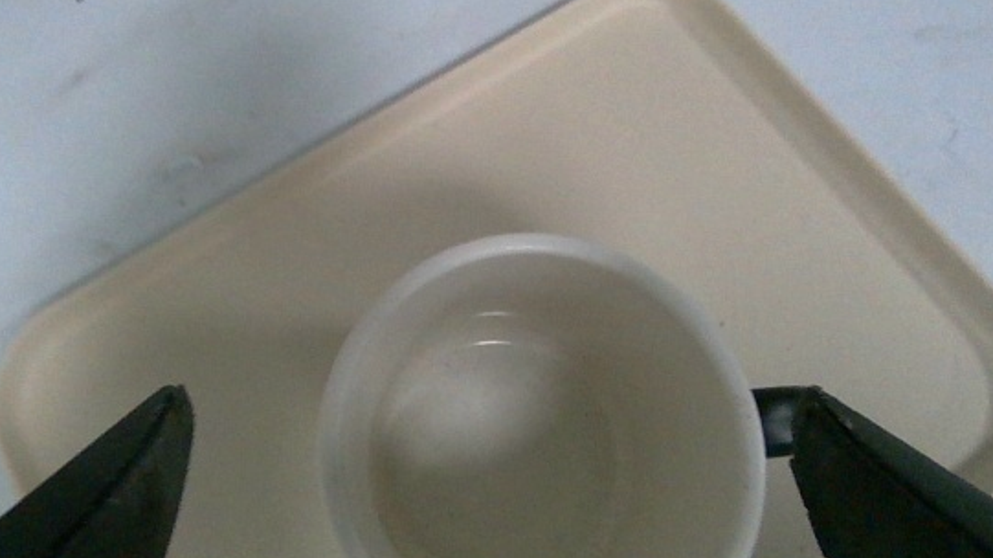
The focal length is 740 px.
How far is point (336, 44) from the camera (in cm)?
29.4
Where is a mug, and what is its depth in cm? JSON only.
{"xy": [540, 448], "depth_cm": 23.6}
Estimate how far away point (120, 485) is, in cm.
8.0
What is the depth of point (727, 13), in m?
0.29
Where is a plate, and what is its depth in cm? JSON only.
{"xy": [632, 136], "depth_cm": 27.6}
